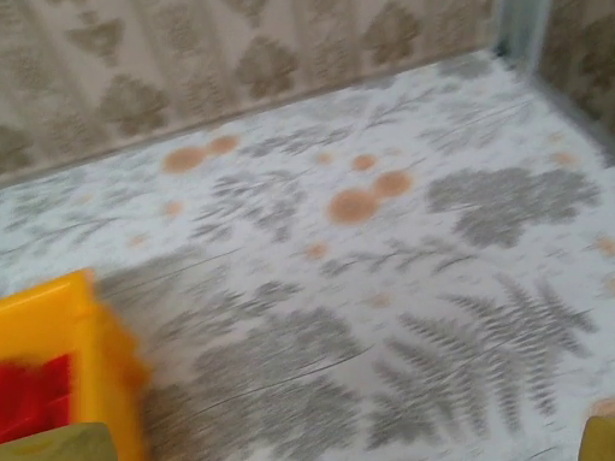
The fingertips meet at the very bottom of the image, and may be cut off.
Identify whether the orange bin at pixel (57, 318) is left or right of the gripper in the image. Answer in a sentence.
For the orange bin, it's left.

